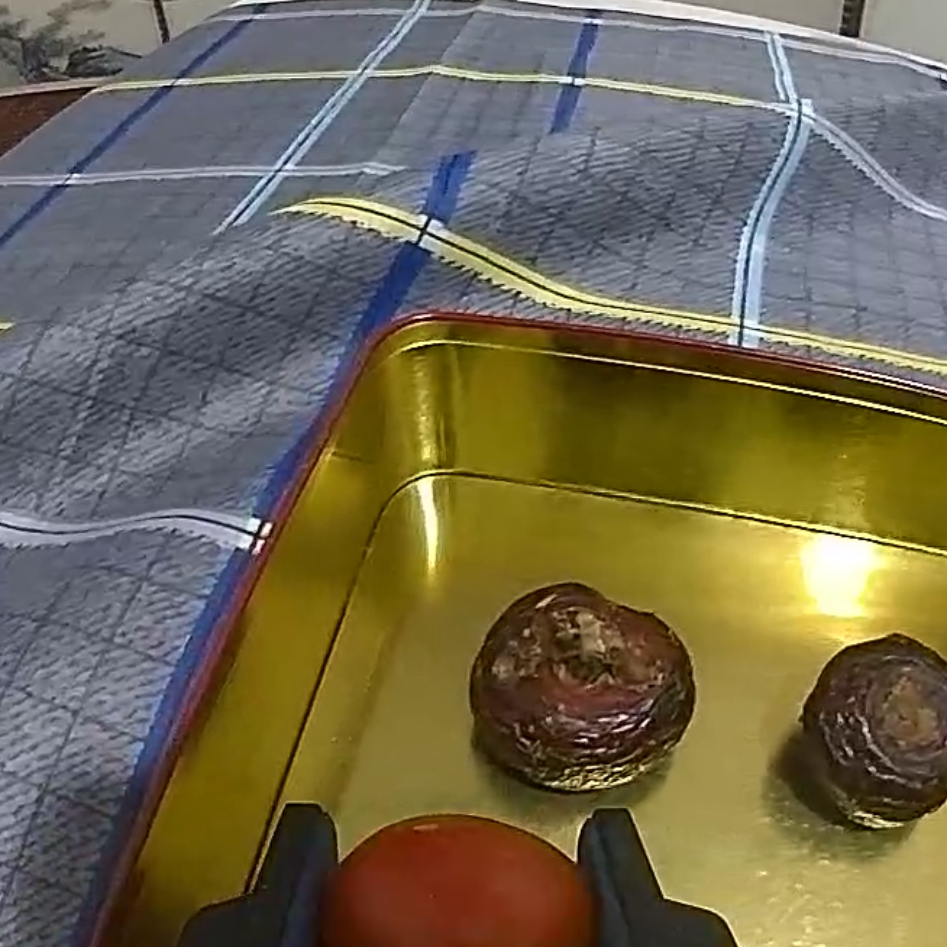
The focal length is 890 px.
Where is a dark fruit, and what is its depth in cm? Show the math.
Pixel: (579, 681)
Edge pixels: (480, 650), (679, 737)
Size in the image = sqrt((679 - 480)^2 + (737 - 650)^2) = 217 px
Physical size: about 3.9 cm
Distance from the camera = focal length * physical size / size in the image = 890 * 3.9 / 217 = 16.0 cm
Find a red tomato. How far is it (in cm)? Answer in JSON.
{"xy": [459, 923], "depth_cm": 9.2}
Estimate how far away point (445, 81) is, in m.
0.365
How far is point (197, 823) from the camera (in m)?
0.127
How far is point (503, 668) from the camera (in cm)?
15.7
